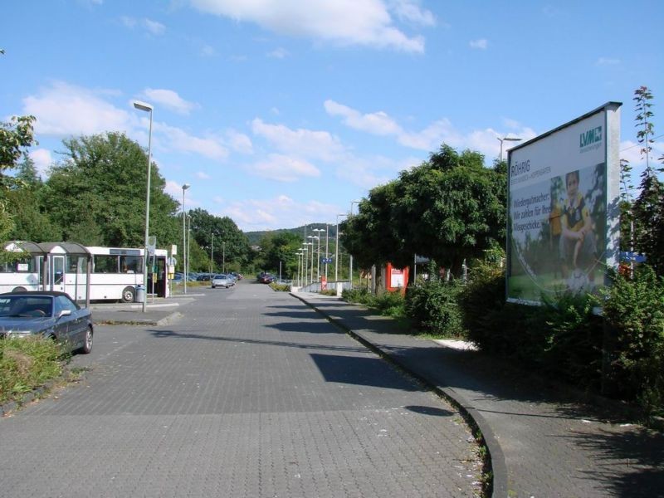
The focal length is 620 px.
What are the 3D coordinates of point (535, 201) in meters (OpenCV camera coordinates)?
(3.36, -0.79, 10.29)

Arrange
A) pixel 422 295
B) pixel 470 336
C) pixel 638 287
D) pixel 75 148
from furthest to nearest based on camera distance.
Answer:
pixel 75 148 → pixel 422 295 → pixel 470 336 → pixel 638 287

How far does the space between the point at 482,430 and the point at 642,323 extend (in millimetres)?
2413

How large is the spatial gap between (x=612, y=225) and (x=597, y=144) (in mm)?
1176

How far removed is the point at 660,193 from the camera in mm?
8039

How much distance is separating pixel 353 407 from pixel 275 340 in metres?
8.69

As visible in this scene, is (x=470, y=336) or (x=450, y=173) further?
(x=450, y=173)

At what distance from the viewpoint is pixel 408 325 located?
19.4 meters

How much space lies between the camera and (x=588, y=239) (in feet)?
28.2

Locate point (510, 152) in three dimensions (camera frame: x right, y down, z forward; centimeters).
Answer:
(323, -175, 1132)

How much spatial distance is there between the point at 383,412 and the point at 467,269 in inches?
361

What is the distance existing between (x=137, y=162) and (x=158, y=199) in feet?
12.4

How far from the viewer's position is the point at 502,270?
12.1 meters

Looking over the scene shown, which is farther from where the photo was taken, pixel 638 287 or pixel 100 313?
pixel 100 313

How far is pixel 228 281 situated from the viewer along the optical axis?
259 feet

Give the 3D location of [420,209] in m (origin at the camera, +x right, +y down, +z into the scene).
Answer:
(2.58, -1.15, 18.19)

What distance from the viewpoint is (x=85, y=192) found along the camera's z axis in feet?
166

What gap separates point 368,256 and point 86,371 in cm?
1957

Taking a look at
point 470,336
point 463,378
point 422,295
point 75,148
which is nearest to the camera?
point 463,378

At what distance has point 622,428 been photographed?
6676 mm

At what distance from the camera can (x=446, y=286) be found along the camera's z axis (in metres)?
17.7

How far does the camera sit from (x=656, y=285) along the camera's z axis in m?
7.64

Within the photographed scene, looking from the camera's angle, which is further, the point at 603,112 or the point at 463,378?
the point at 463,378
